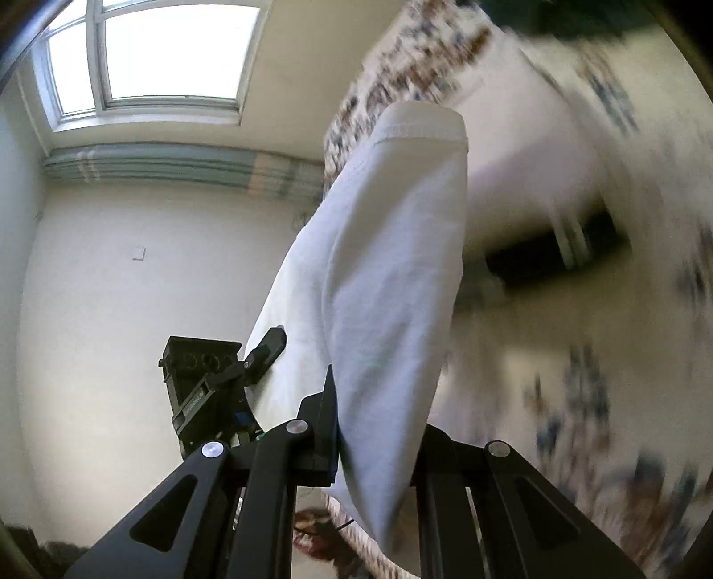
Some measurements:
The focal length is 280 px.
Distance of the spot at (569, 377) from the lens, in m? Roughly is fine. about 0.16 m
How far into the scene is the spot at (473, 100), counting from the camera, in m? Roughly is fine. about 0.24 m
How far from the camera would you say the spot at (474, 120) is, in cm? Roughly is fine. about 24 cm
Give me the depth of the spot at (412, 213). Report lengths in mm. about 85 mm
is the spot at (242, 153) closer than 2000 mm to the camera yes
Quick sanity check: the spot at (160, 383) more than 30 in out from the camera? yes
